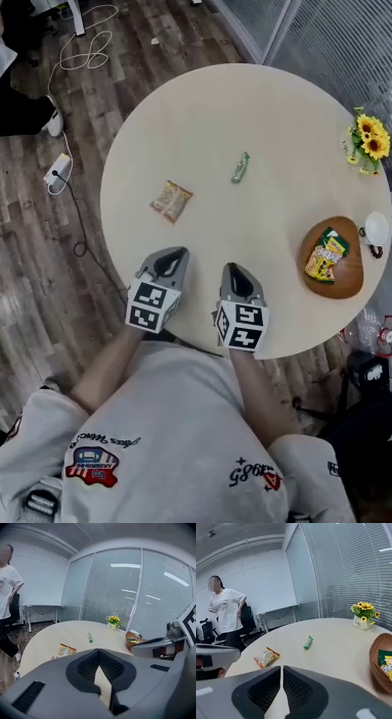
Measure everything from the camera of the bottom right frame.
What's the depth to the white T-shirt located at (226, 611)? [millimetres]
980 mm
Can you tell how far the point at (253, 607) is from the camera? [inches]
82.6 in
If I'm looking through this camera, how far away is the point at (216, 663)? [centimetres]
8.2 cm
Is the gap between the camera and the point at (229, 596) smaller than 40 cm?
nope
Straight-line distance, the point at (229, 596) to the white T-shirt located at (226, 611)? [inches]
10.3 in
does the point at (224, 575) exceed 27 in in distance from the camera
yep
